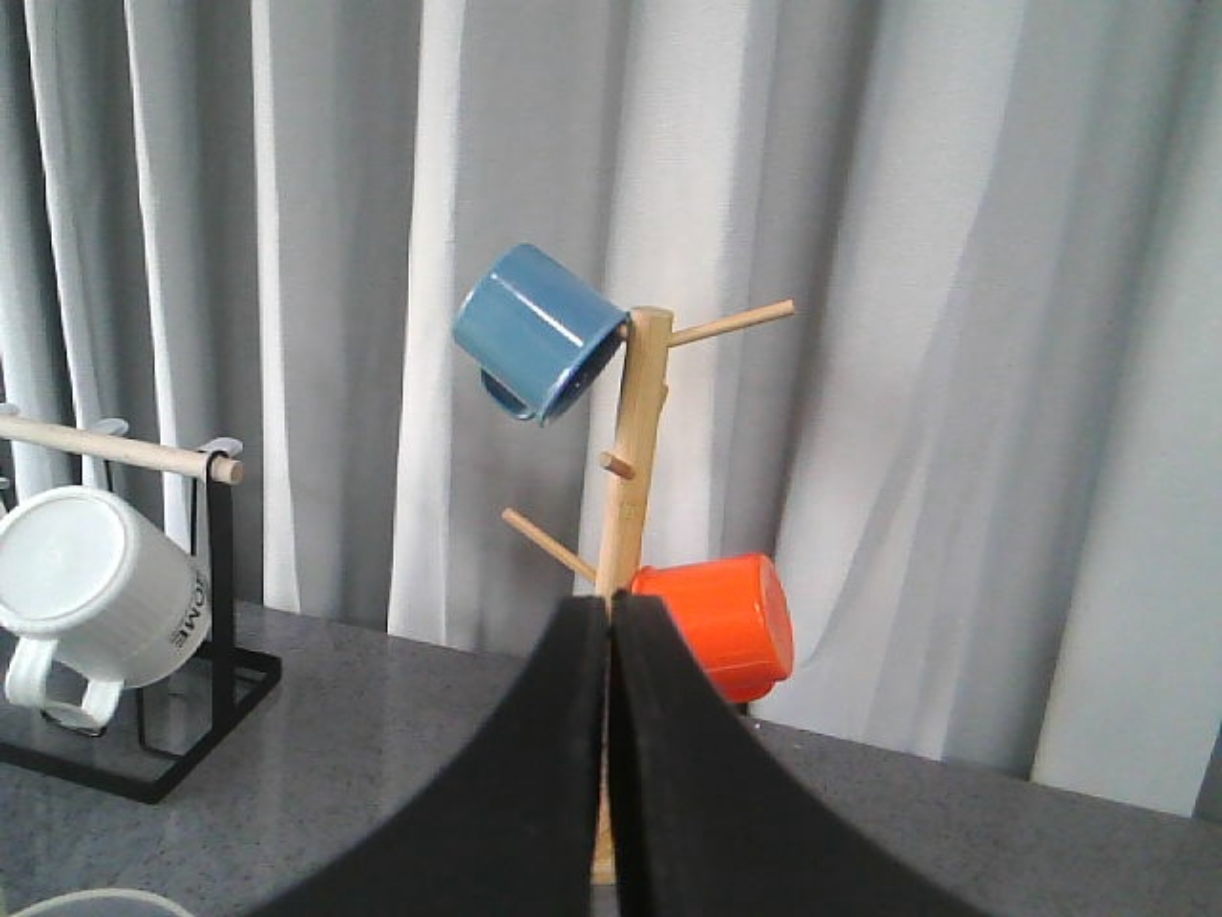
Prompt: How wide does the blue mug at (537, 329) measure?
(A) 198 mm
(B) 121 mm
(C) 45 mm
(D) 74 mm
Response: (D) 74 mm

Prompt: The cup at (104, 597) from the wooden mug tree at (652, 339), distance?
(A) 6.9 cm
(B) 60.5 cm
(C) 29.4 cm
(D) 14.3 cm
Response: (C) 29.4 cm

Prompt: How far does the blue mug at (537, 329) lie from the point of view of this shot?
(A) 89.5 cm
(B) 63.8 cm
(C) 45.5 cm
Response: (C) 45.5 cm

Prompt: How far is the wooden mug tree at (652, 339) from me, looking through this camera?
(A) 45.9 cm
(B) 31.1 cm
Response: (A) 45.9 cm

